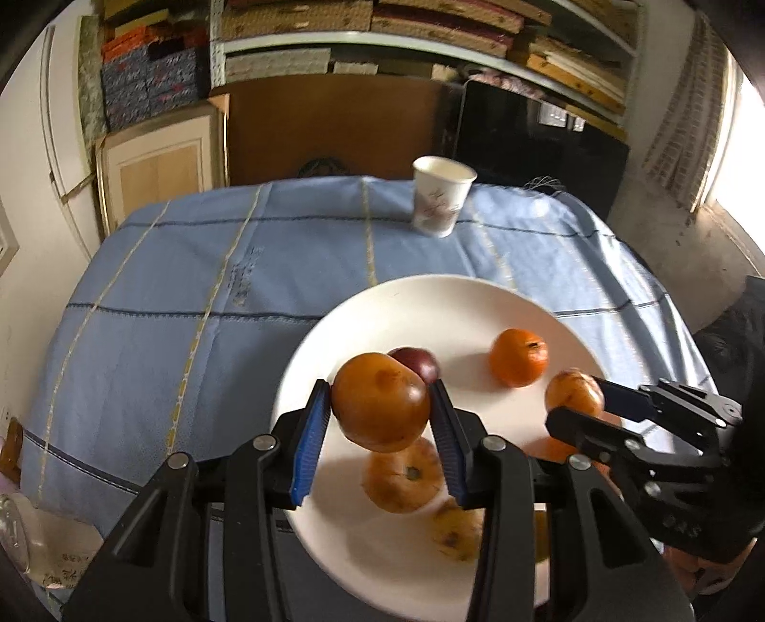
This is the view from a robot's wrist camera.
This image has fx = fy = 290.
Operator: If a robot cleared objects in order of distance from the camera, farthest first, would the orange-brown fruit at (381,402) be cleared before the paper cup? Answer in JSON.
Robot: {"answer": "no"}
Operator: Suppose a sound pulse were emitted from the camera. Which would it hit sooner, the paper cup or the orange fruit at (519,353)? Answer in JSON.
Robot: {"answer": "the orange fruit"}
